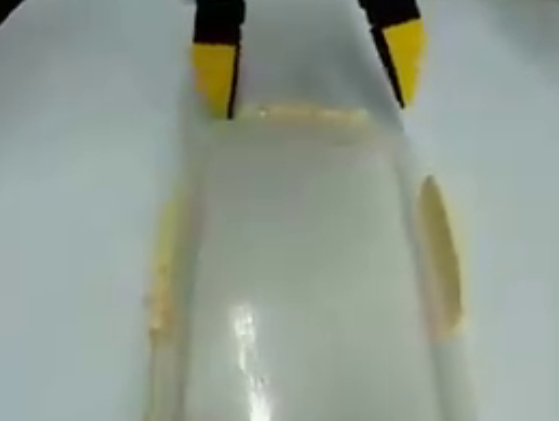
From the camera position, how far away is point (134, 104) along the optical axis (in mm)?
255

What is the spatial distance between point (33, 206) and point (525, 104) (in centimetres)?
30.6

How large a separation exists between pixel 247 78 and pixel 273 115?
43mm

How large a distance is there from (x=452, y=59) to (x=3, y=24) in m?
0.41

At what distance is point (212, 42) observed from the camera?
0.21 meters

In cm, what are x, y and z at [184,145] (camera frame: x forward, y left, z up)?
(22.9, 4.8, 3.4)

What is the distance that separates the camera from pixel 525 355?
0.16 meters

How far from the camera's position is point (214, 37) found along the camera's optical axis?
206 millimetres

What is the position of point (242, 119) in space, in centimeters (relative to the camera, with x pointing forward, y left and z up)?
(24.3, 2.0, 4.9)

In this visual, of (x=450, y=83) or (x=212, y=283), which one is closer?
(x=212, y=283)

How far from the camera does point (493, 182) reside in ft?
0.73

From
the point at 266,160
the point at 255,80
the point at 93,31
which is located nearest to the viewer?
the point at 266,160

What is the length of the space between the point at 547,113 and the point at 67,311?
1.026ft

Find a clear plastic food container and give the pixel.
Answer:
(296,329)

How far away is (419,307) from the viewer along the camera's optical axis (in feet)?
0.56

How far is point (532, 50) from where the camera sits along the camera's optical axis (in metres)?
0.35

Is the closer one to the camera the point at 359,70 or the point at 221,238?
the point at 221,238

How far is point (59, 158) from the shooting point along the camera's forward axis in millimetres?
225
